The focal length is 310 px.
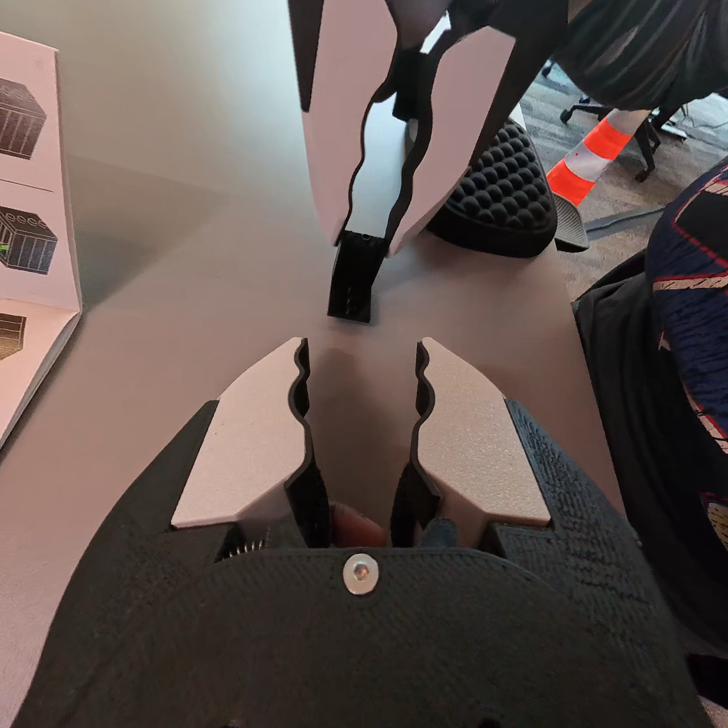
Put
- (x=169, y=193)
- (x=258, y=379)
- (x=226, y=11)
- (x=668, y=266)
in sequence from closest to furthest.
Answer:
(x=258, y=379) → (x=668, y=266) → (x=169, y=193) → (x=226, y=11)

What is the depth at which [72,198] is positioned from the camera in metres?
0.177

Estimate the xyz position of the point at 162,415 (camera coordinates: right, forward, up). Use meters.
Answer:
(-0.092, 0.139, -0.023)

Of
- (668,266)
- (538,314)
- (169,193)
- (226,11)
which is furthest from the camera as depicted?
(226,11)

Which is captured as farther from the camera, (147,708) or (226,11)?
(226,11)

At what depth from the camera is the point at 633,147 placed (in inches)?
83.61

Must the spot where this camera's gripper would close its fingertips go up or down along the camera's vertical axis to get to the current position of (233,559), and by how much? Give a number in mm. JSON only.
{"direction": "down", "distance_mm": 42}

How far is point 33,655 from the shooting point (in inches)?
3.96

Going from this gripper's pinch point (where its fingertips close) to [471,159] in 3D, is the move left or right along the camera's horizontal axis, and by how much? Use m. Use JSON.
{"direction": "right", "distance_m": 0.048}

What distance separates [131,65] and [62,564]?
1.110ft

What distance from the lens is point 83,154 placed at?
0.629 feet

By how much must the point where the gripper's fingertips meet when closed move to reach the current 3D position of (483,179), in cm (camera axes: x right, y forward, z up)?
(9.5, 9.7, 13.6)

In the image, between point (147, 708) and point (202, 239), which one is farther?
point (202, 239)

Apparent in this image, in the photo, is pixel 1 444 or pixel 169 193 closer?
pixel 1 444

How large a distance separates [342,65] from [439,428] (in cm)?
13.0

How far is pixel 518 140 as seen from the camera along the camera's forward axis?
0.278 metres

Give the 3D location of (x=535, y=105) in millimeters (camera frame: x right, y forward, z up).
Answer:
(1145, 2038, 1727)

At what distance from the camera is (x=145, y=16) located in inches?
10.64

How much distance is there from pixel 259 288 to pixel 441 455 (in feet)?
0.485

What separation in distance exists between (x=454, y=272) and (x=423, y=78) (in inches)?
4.63

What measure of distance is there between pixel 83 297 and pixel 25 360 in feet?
0.131

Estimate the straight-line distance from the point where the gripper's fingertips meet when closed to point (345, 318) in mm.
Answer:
32

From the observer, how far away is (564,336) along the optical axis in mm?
217

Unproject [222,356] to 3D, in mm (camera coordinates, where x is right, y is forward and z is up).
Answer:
(-73, 157, 4)

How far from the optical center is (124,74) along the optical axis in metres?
0.232

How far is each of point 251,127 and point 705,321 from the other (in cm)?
31.6

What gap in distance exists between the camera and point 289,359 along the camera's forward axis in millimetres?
110
